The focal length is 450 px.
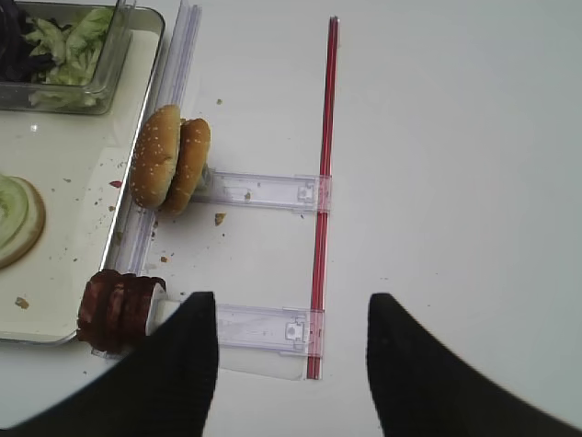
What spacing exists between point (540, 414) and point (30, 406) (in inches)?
15.70

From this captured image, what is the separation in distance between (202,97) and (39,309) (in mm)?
257

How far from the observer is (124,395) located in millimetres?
73

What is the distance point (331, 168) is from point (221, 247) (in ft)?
0.441

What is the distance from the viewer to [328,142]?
1.518ft

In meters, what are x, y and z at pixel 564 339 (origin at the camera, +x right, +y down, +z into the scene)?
(0.232, 0.102, 0.387)

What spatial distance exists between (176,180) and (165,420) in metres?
0.301

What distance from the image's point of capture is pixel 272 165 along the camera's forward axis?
452 mm

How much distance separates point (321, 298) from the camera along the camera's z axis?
0.399 meters

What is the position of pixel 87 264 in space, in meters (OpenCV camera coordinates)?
(-0.183, 0.041, 0.408)

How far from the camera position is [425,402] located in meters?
0.073

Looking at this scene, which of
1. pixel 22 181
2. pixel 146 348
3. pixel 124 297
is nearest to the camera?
pixel 146 348

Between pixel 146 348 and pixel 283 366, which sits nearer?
pixel 146 348

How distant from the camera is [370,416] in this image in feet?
1.188

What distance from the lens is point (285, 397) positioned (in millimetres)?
367

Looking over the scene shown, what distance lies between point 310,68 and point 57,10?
293 mm

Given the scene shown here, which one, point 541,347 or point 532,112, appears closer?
point 541,347

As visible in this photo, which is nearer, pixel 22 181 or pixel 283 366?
pixel 283 366

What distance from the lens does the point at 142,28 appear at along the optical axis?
1.695ft

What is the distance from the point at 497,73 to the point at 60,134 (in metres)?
0.474

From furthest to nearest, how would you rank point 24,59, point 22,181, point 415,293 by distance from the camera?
point 24,59 > point 22,181 > point 415,293

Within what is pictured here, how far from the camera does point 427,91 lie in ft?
1.602

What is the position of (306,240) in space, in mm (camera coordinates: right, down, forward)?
(15, 21, 421)
